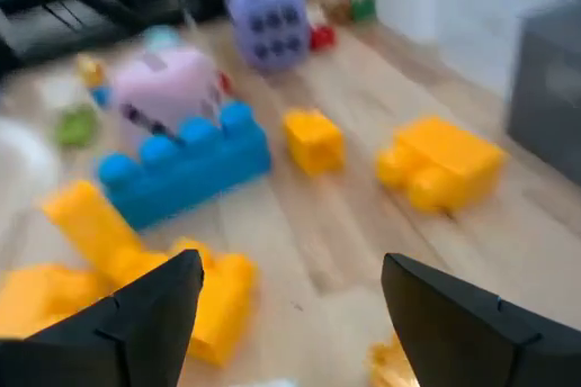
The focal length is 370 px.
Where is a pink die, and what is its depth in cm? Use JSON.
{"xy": [166, 83], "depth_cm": 29.4}
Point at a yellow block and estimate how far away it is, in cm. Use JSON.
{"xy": [441, 163], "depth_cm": 23.5}
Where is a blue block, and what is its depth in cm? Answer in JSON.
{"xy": [191, 168], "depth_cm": 27.1}
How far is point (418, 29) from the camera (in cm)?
41.2
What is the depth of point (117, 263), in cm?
22.9
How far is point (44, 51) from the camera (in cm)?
58.7
